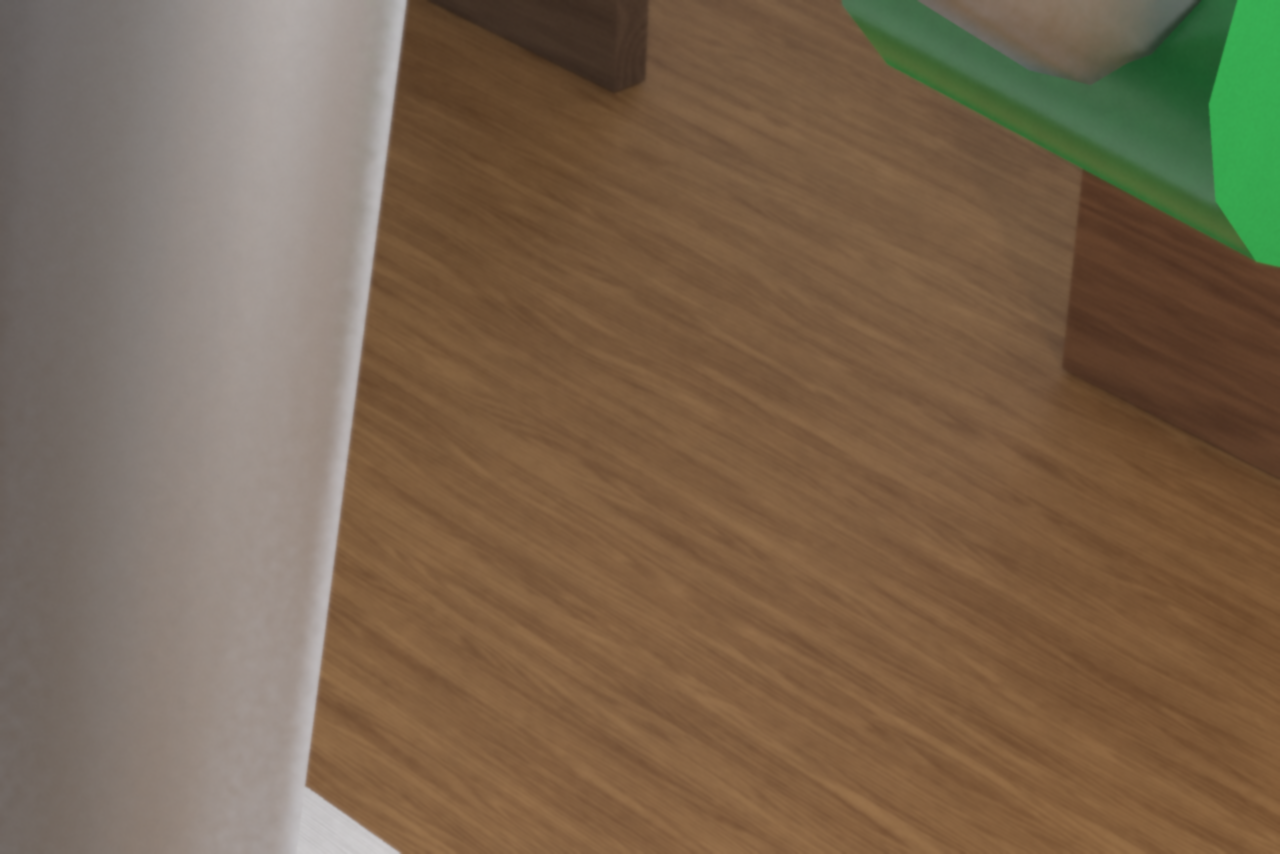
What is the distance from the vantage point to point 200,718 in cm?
49.7

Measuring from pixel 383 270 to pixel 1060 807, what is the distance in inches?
30.81

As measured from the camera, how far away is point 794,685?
2407 mm

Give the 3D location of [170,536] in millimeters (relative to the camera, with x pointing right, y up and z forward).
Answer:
(-58, -14, 482)

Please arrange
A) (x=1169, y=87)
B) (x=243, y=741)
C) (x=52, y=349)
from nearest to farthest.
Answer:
(x=52, y=349)
(x=243, y=741)
(x=1169, y=87)

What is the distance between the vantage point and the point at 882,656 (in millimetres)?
2438

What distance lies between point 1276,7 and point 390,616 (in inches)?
72.26

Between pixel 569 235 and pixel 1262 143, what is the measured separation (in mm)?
2257

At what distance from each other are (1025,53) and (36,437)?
24.7 cm

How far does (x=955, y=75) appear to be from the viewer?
0.71 metres

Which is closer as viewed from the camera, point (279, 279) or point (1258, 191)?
point (279, 279)

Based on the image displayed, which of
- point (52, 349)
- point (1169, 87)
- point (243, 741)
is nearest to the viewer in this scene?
point (52, 349)

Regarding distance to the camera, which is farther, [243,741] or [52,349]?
[243,741]

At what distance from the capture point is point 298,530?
0.50 metres

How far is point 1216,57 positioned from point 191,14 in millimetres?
247

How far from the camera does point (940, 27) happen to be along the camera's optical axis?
705 millimetres

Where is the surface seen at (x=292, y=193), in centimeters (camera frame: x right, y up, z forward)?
(-4.2, 2.8, 47.0)

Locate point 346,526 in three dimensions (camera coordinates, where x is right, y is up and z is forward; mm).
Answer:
(-193, -65, 2548)

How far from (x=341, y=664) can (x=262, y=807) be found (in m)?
1.90

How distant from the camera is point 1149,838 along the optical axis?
2.28m

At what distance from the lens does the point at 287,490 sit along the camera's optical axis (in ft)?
1.61

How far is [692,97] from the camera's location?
10.265 feet

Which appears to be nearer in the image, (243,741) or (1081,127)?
(243,741)
